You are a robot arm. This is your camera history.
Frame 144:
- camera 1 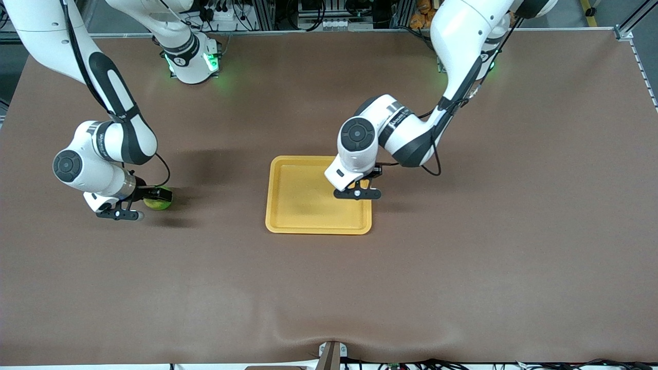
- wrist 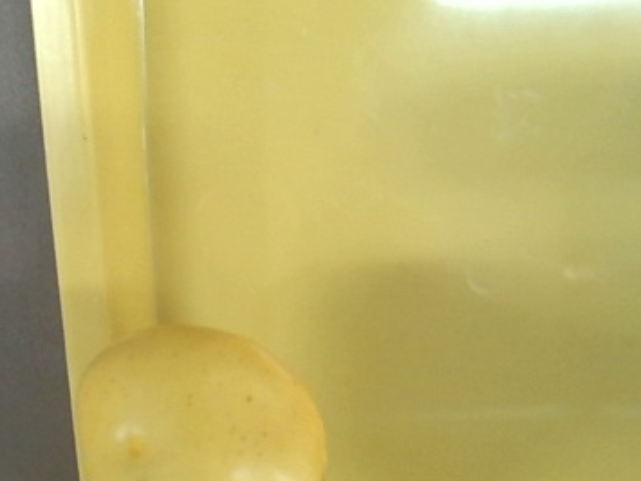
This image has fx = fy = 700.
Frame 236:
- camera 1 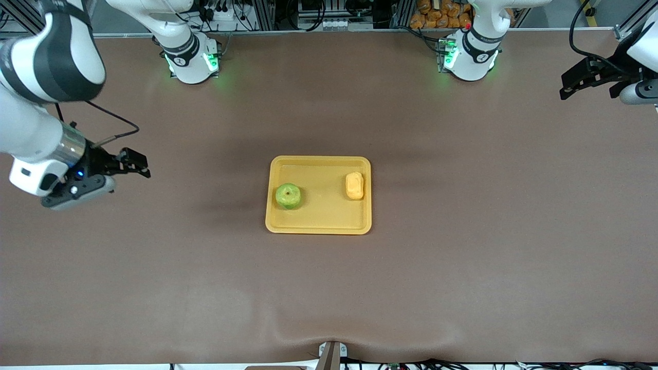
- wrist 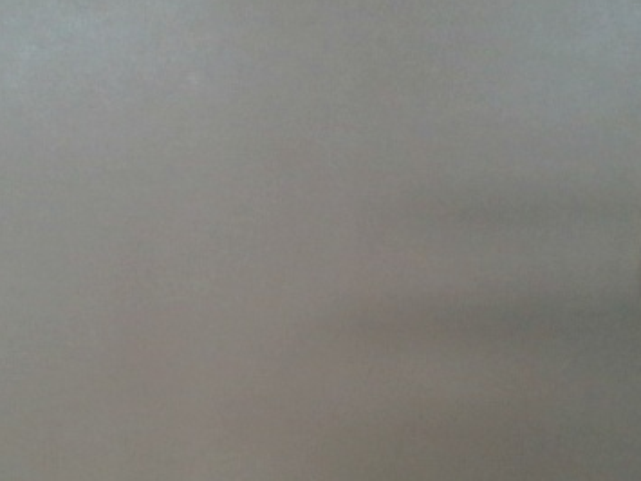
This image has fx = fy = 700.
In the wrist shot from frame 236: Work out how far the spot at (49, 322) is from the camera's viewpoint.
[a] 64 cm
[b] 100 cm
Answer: [a] 64 cm
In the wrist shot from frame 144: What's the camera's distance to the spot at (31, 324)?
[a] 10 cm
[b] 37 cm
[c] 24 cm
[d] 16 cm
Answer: [c] 24 cm
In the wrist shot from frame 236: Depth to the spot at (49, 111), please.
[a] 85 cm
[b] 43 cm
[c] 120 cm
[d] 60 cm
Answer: [d] 60 cm
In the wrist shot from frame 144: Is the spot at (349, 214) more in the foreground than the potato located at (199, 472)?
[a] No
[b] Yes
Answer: [a] No
